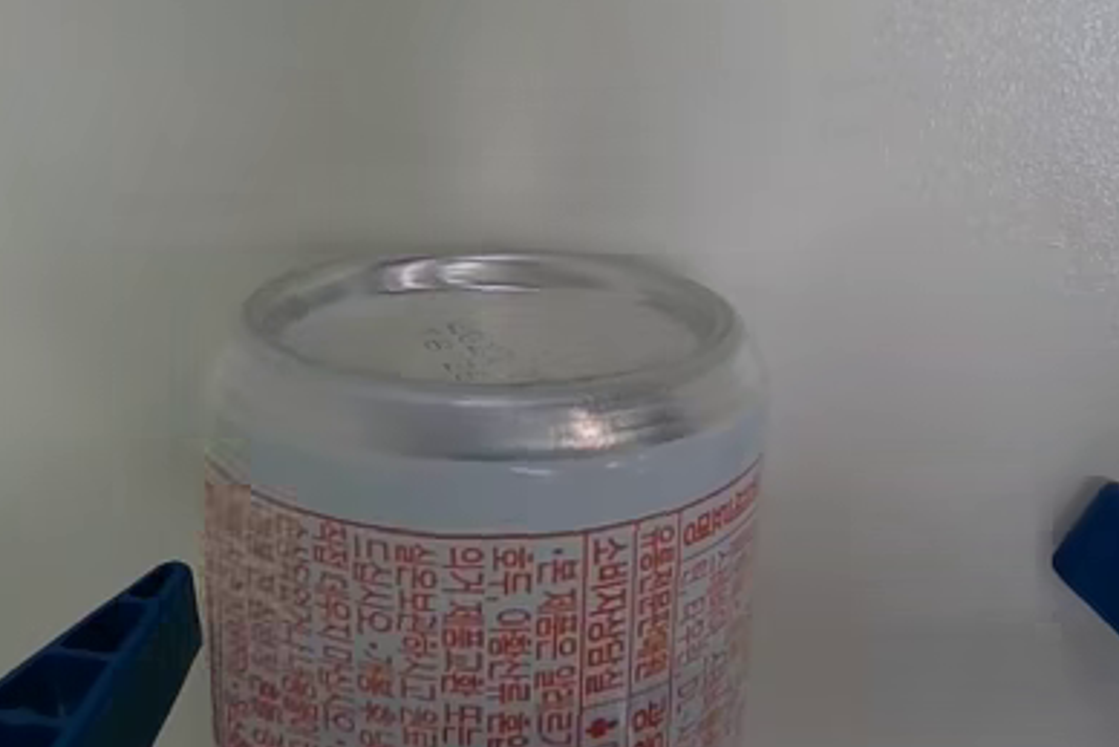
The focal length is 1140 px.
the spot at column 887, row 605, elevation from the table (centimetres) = 0.0
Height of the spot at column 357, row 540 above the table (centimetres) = 5.4
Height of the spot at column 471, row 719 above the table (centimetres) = 5.2
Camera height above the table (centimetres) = 12.7
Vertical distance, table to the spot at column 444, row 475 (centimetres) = 5.3
